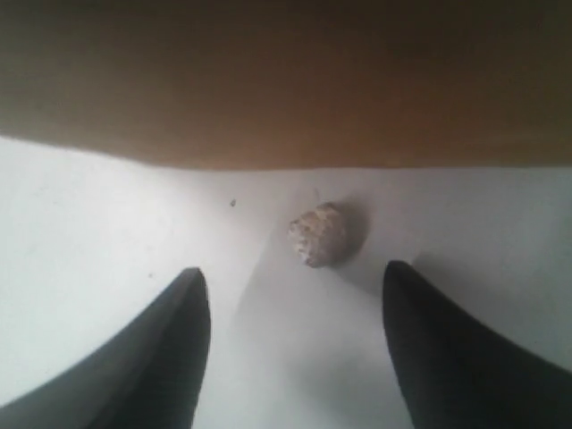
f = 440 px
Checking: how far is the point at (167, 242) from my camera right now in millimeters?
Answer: approximately 146 mm
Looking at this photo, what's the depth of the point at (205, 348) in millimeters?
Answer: approximately 130 mm
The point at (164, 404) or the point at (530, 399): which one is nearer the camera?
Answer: the point at (530, 399)
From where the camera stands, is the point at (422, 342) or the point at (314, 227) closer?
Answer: the point at (422, 342)
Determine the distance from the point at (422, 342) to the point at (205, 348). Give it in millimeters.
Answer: approximately 65 mm
